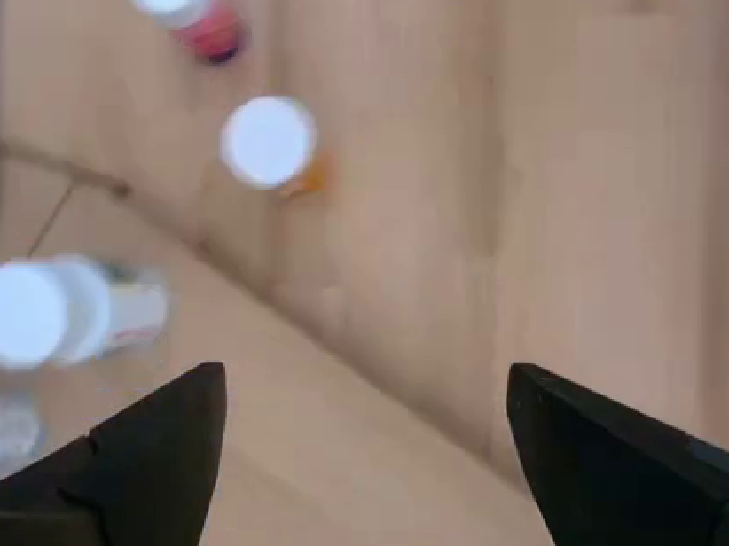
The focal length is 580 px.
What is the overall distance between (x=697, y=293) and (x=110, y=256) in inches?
12.99

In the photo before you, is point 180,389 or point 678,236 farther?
point 678,236

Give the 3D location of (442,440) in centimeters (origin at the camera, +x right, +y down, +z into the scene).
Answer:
(4.0, 8.7, 29.9)

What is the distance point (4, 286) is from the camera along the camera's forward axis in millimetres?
223

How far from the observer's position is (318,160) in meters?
0.323

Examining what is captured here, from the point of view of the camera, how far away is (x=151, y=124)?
365 mm

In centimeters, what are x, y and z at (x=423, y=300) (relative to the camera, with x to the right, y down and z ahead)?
(3.4, 1.7, 34.6)

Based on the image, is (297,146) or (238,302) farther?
(238,302)

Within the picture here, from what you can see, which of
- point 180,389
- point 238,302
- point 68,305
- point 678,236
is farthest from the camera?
point 678,236

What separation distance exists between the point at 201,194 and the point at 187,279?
0.072 m

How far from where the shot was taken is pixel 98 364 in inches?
12.44

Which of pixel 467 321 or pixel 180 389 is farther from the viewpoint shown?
pixel 467 321

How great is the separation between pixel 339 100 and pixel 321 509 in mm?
238

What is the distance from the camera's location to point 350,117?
353 millimetres

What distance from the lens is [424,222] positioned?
34.8 centimetres

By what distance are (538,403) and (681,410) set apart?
285 millimetres

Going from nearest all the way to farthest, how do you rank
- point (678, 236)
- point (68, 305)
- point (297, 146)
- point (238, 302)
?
1. point (68, 305)
2. point (297, 146)
3. point (238, 302)
4. point (678, 236)

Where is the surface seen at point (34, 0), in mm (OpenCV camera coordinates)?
(-224, -185, 375)

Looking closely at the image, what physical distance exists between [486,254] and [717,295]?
0.414 feet

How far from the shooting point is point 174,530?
2.97 inches

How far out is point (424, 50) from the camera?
1.148ft

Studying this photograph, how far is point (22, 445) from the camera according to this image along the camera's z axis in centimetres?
29.3

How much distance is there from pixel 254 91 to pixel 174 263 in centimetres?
12.3
